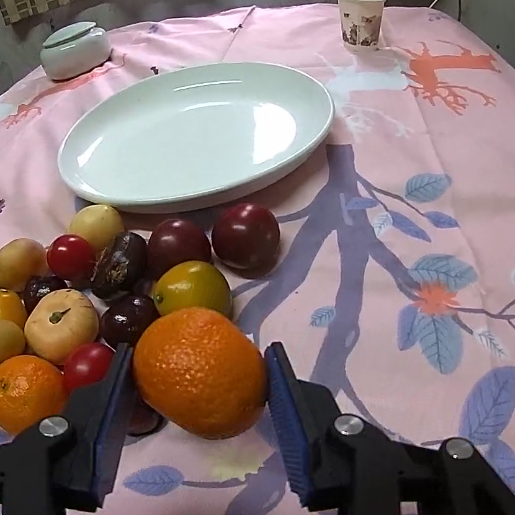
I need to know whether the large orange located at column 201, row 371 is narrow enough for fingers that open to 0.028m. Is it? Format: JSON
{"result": false}

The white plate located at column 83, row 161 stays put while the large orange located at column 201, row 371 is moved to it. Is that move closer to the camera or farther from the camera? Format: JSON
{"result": "farther"}

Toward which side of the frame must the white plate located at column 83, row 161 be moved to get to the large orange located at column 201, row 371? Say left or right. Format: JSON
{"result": "right"}

